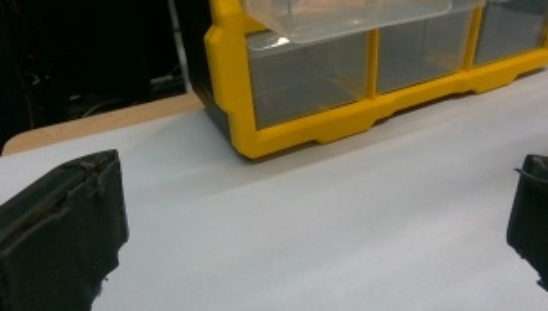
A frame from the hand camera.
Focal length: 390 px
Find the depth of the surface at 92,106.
177.8 centimetres

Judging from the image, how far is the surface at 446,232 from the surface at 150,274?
18.8 centimetres

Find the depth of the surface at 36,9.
159.7 centimetres

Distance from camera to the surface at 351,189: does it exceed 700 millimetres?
no

